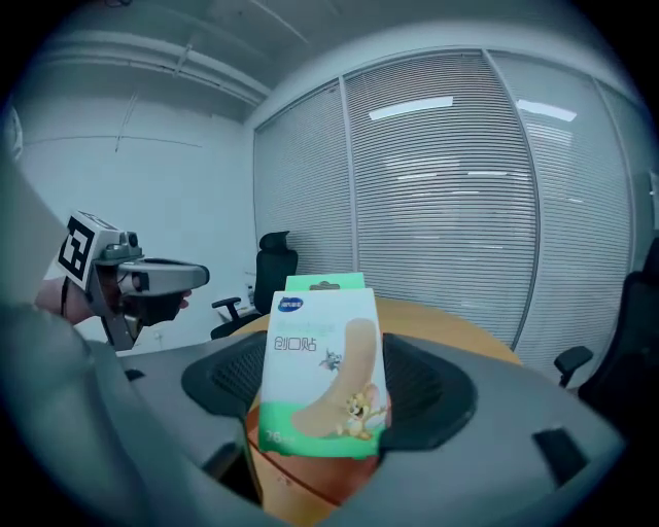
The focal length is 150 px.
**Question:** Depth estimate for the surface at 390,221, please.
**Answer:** Roughly 86.4 centimeters

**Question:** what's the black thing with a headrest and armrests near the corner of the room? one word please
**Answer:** chair

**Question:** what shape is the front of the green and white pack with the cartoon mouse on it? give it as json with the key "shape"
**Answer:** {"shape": "rectangle"}

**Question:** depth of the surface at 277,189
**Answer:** Roughly 131.6 centimeters

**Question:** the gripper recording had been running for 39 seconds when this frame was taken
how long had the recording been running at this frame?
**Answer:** it had been running for 39 seconds.

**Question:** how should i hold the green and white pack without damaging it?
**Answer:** grip its sides gently, don't crush it

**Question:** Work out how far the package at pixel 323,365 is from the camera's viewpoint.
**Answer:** Roughly 7.6 centimeters

